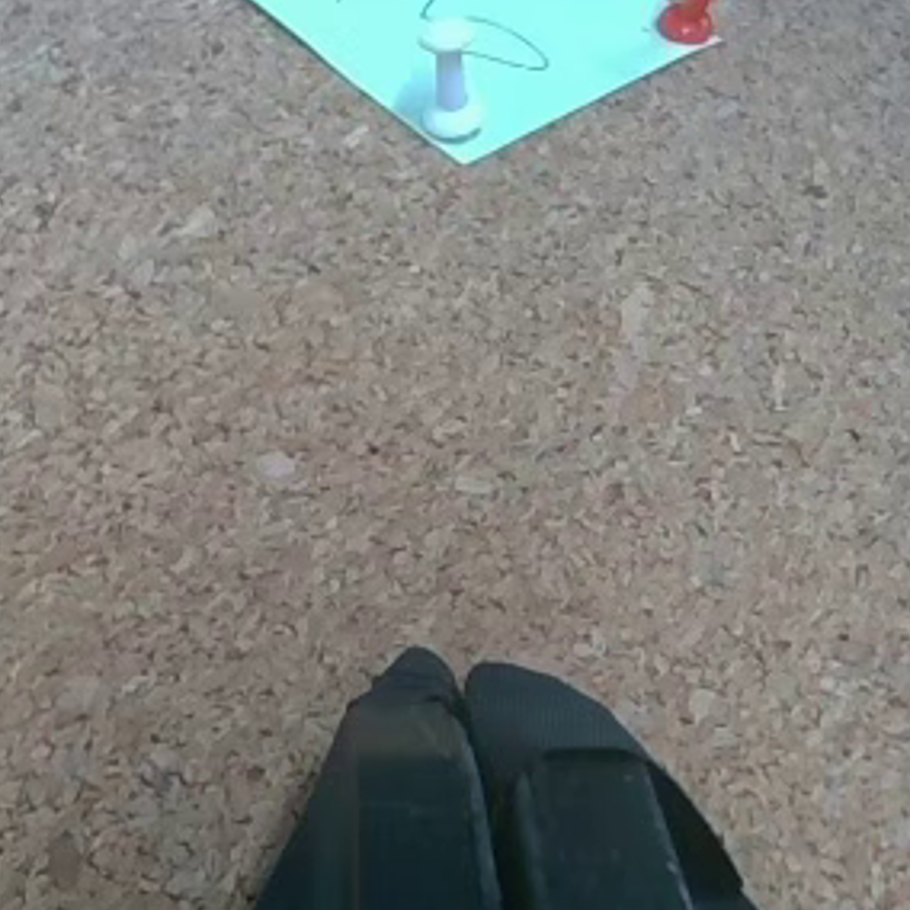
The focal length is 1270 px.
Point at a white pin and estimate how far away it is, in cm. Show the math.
Position in the image: (456, 113)
Edges: (449, 20), (454, 138)
Size in the image = sqrt((454 - 449)**2 + (138 - 20)**2) = 118 px
Physical size ~ 1.4 cm
Distance = focal length * physical size / size in the image = 1270 * 1.4 / 118 = 15.1 cm
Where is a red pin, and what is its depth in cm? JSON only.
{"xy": [684, 24], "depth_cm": 17.0}
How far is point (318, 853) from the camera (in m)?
0.077
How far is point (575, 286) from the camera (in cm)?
14.1
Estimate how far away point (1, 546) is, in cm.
11.3
